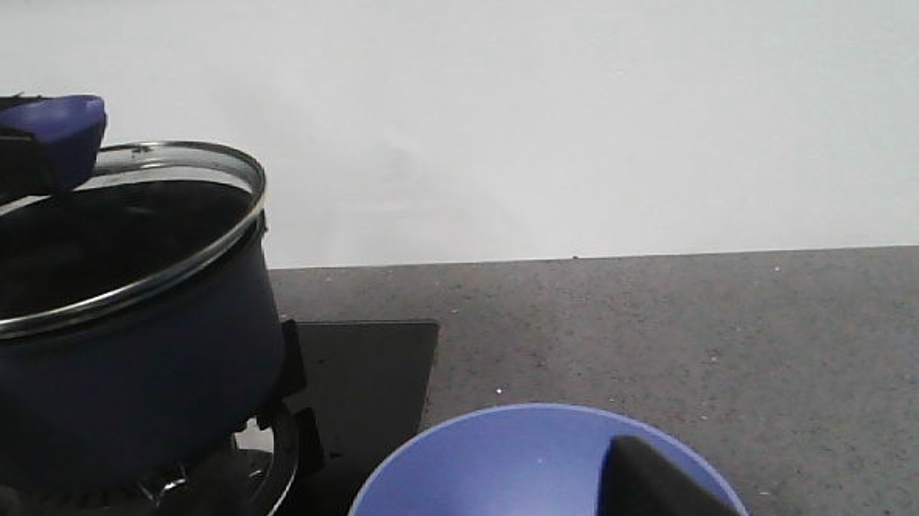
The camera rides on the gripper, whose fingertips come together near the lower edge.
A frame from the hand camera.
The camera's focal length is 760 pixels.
Q1. Given the gripper's current pointing direction, how far ahead of the fingertips is the pot located at x=104, y=338? (in millimetres) A rough figure will do. Format: JSON
A1. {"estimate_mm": 179}

Q2. How far laterally do the gripper fingers have to travel to be aligned with the pot located at x=104, y=338? (in millimetres) A rough figure will do. Format: JSON Positive means left.
A2. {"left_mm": 125}

